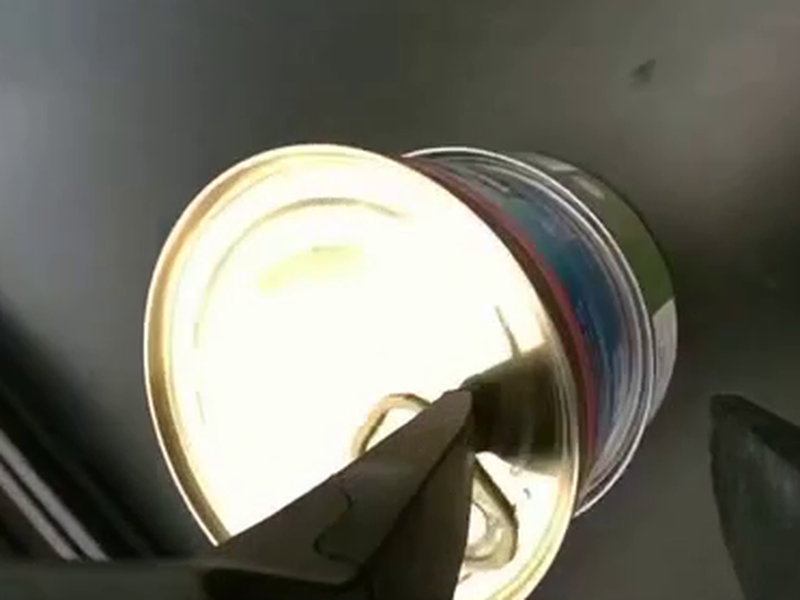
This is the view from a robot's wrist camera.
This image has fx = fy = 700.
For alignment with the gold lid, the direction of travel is left.
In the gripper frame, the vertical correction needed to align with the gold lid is 0.02 metres up.
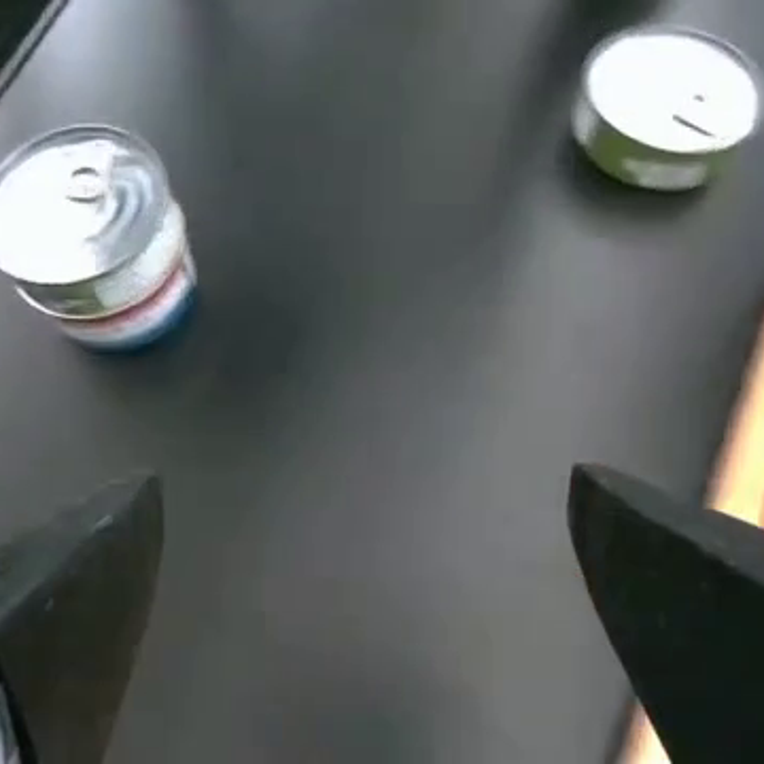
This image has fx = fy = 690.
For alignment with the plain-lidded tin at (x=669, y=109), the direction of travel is right.
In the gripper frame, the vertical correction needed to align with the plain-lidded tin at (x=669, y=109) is 0.06 metres up.
